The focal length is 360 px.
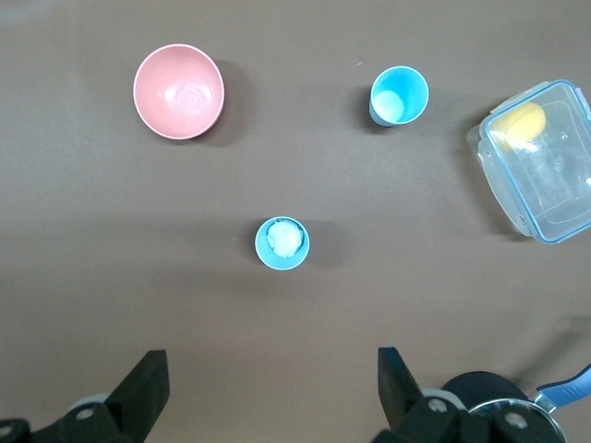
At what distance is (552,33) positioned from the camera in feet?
1.749

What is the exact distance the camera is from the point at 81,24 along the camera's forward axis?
56.0cm

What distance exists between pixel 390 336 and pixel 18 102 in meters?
0.721

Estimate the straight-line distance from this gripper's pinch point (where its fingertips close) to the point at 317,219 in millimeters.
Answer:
421

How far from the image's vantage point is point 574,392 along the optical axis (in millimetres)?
488

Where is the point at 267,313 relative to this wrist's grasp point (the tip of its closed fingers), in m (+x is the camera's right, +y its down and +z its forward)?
(-0.040, 0.091, 0.433)

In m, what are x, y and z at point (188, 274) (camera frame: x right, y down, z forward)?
(-0.181, 0.086, 0.595)

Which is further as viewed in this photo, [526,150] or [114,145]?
[114,145]

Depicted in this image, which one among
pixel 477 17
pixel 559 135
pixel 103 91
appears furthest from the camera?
pixel 103 91

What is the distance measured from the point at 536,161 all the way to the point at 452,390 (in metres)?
0.376

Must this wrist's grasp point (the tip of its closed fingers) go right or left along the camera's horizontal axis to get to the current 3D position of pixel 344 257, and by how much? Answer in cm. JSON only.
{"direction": "right", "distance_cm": 8.7}

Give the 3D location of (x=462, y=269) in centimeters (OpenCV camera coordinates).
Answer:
(26.6, 7.6, 57.6)

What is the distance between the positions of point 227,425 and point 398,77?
2.074 ft

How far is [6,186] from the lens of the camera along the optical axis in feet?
1.941

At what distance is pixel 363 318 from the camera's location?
1.940 ft

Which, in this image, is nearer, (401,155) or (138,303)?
(401,155)

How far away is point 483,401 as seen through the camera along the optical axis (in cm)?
51.5

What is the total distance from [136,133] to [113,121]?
4.2cm

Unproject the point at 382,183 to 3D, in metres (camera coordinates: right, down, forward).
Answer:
(0.135, -0.063, 0.568)

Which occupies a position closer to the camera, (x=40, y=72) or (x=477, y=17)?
(x=477, y=17)

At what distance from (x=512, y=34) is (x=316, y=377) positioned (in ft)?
2.055

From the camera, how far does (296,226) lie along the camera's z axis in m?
0.567

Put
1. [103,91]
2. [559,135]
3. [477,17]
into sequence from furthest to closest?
[103,91] → [477,17] → [559,135]

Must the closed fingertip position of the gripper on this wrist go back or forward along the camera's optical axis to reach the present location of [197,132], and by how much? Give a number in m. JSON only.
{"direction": "forward", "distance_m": 0.372}

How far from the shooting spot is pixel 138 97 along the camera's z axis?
524 millimetres

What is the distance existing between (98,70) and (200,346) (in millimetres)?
482

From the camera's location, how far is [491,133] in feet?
1.580
